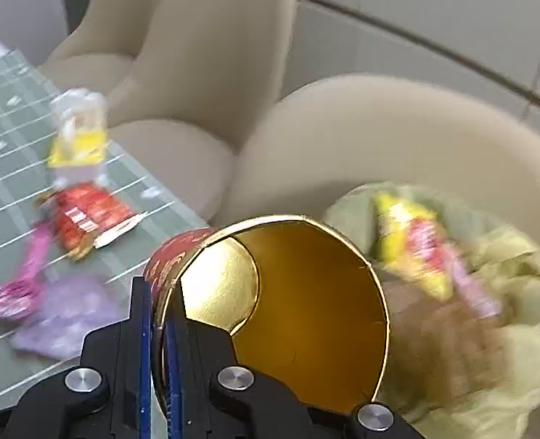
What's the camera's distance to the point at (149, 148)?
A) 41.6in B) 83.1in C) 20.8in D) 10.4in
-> A)
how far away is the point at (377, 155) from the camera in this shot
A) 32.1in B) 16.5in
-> B)
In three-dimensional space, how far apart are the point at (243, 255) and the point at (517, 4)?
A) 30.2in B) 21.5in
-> A)
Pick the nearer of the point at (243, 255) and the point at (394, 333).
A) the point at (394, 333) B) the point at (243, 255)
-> B)
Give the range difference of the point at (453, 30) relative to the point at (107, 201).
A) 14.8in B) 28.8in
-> A)
